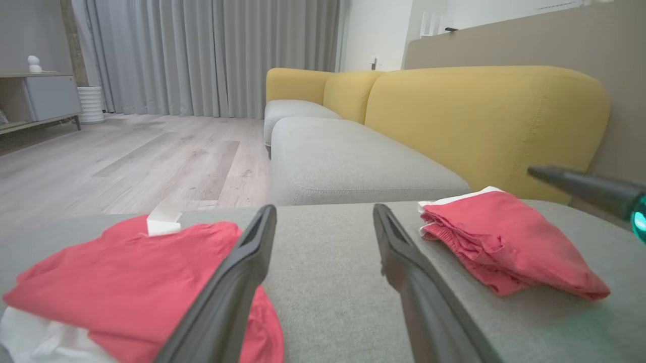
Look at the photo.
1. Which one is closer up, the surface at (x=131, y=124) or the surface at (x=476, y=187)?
The surface at (x=476, y=187).
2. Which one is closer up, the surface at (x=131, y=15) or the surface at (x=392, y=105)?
The surface at (x=392, y=105).
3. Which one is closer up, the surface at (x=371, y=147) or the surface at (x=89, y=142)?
The surface at (x=371, y=147).
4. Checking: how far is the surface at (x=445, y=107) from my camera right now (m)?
0.89 m.
